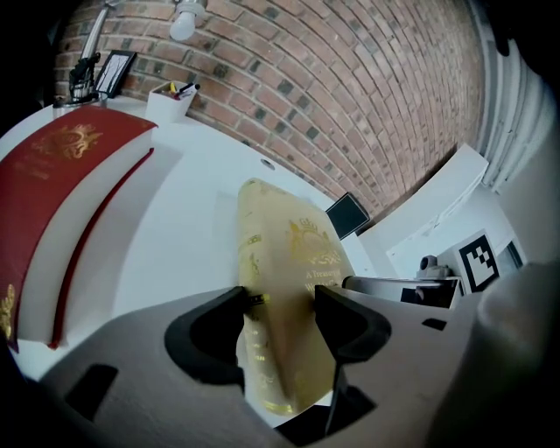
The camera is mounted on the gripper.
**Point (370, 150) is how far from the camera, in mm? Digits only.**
508

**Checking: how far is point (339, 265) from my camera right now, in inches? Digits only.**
5.2

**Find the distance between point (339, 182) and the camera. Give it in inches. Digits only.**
25.2

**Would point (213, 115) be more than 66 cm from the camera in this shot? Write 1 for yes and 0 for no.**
0

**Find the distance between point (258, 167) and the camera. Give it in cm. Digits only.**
35.1

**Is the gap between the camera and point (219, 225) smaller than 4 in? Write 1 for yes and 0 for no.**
0

